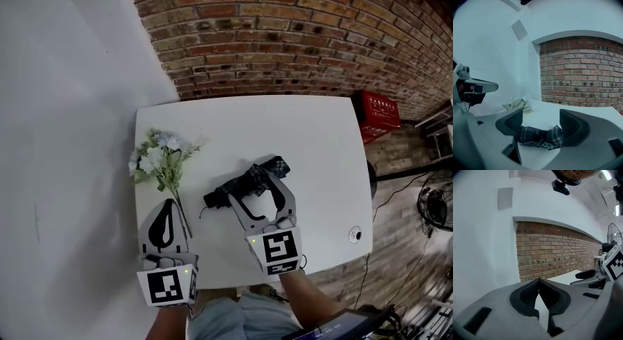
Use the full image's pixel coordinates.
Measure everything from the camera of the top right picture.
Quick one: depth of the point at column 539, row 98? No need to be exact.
It's 65 cm away.
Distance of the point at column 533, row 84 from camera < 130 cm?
yep
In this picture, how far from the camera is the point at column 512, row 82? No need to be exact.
About 49 cm.
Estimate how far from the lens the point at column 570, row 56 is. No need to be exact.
Depth: 43 cm.
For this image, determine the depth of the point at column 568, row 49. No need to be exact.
That's 43 cm.
